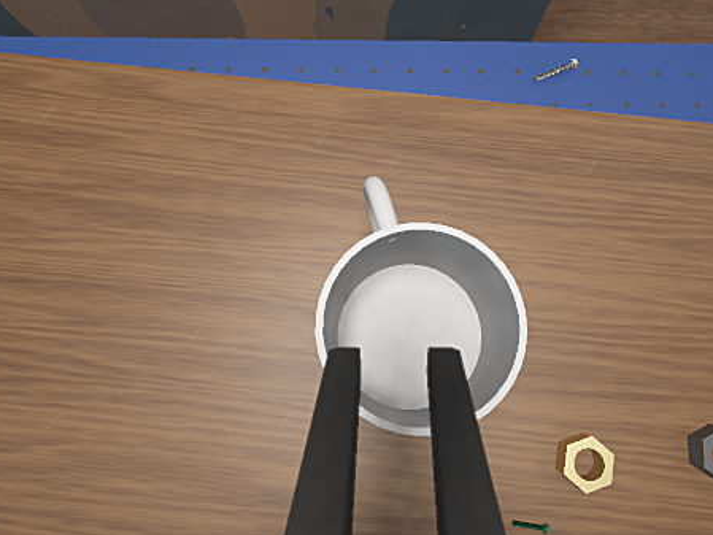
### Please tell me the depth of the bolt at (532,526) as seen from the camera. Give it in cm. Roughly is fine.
Roughly 25 cm.

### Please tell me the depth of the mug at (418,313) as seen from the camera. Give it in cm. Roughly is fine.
Roughly 28 cm.

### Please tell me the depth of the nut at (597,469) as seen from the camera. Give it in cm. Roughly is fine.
Roughly 26 cm.

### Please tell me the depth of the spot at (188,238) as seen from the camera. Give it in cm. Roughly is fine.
Roughly 30 cm.

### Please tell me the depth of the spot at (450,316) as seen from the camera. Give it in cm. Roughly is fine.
Roughly 28 cm.

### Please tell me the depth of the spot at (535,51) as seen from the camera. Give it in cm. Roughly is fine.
Roughly 31 cm.

